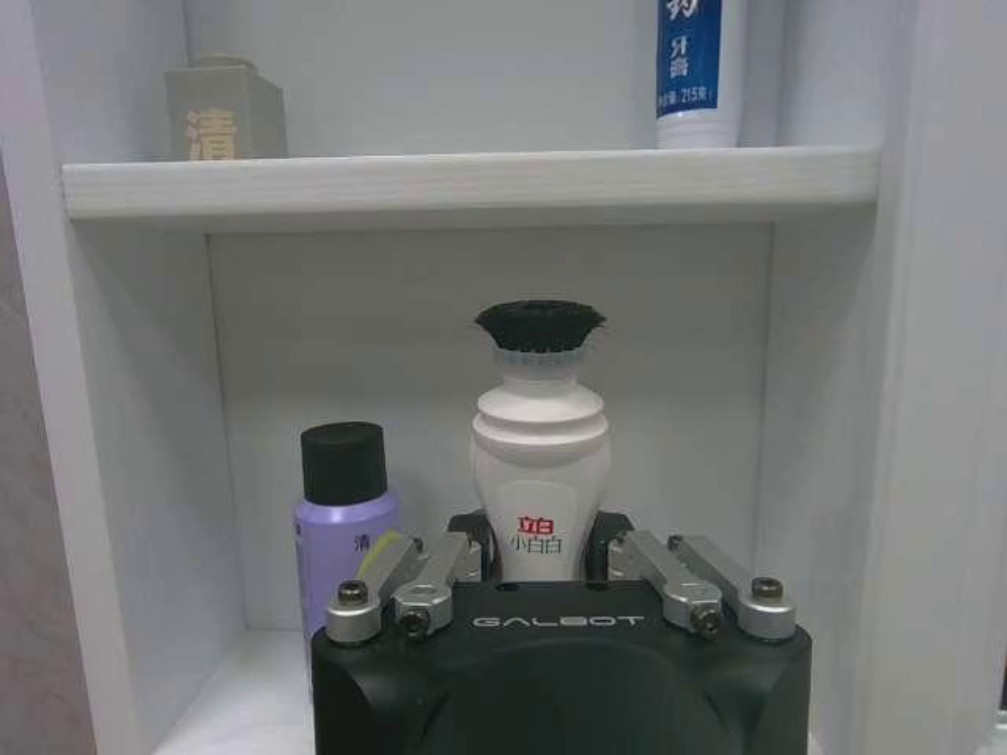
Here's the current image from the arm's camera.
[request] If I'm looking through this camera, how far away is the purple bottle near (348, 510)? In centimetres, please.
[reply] 24.2 centimetres.
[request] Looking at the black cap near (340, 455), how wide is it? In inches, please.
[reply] 1.3 inches.
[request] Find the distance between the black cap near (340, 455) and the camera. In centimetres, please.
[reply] 23.8 centimetres.
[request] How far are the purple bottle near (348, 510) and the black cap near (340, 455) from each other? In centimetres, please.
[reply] 2.3 centimetres.
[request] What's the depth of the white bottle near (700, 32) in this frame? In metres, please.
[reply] 0.217 metres.
